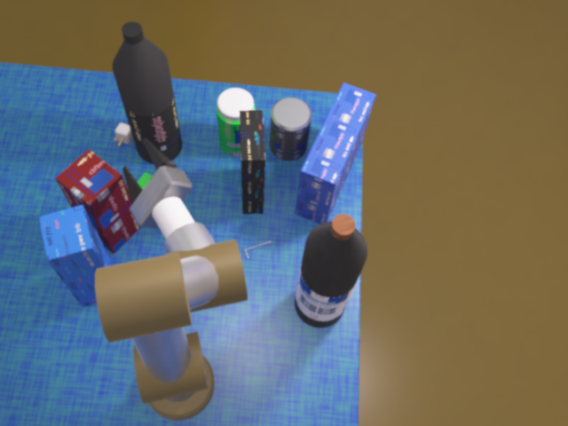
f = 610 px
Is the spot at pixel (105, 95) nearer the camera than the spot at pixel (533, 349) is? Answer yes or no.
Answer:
Yes
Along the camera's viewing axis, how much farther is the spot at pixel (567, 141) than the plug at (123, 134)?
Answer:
3.1 feet
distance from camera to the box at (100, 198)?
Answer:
3.1 feet
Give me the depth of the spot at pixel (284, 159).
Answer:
3.9 feet
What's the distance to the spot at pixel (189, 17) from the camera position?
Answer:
7.4 feet
